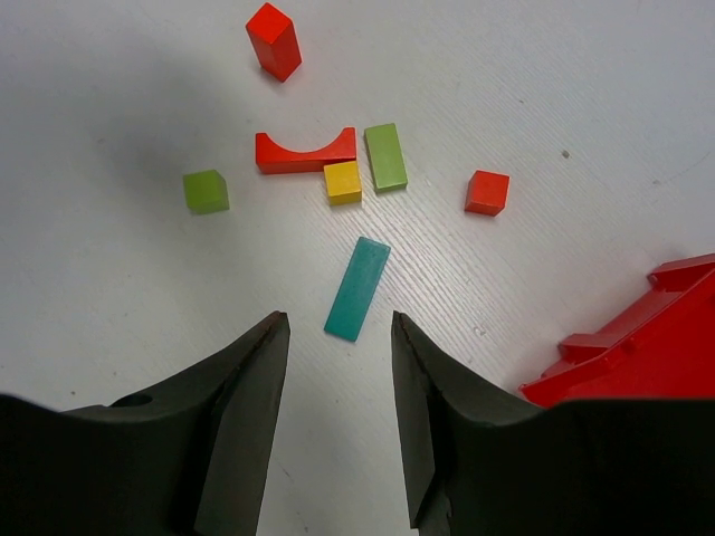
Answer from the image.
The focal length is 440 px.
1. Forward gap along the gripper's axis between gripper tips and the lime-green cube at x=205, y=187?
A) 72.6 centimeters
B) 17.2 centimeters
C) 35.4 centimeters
B)
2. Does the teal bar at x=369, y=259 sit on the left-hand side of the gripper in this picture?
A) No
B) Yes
A)
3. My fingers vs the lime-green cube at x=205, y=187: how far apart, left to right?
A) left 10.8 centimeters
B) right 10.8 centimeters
A)
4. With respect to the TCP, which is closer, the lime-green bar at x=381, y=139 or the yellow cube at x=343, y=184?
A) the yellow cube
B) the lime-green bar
A)
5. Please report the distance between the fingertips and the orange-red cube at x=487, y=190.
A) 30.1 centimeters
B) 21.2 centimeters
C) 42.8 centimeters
B)
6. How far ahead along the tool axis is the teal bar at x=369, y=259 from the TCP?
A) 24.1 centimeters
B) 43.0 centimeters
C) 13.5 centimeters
C)
